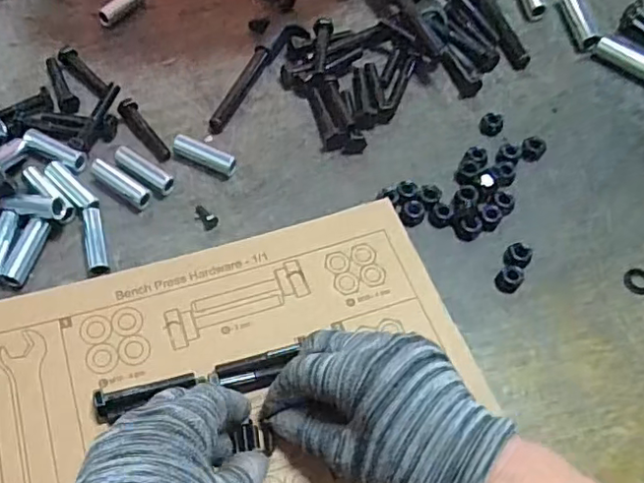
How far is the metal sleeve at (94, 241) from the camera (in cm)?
41.3
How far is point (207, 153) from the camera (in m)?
0.442
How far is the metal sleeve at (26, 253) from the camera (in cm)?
40.7
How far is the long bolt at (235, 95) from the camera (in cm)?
47.9
